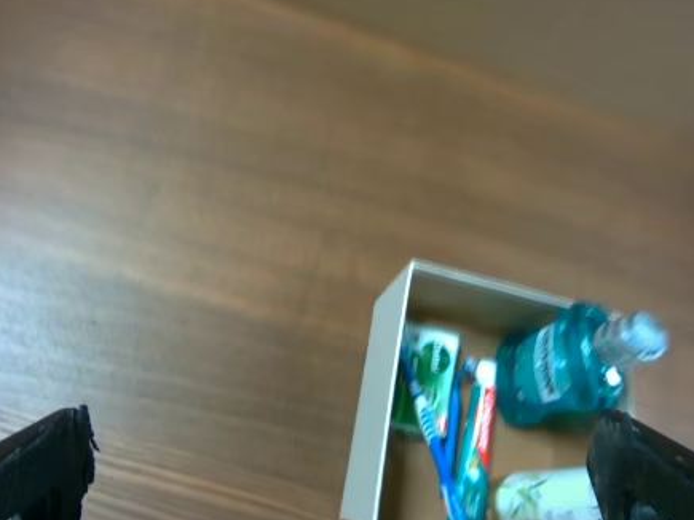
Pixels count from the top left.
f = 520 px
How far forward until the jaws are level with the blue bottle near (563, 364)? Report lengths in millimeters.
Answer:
Looks like 238 millimeters.
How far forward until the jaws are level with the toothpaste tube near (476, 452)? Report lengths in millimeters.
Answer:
Looks like 244 millimeters.
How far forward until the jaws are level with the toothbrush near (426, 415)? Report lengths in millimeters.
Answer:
Looks like 253 millimeters.
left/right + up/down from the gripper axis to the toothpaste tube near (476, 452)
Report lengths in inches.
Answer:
It's 4.3 inches right and 10.6 inches down in the gripper's frame.
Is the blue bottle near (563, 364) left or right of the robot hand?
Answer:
Right, judging by the image.
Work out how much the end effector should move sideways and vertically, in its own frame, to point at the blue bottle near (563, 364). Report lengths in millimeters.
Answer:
To line the gripper up with the blue bottle near (563, 364) in its own frame, it should move 163 millimeters right and 172 millimeters down.
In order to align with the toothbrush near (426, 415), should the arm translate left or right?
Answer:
Right, I think.
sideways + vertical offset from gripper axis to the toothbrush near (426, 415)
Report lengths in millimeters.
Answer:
The alignment correction needed for the toothbrush near (426, 415) in the gripper frame is 68 millimeters right and 236 millimeters down.
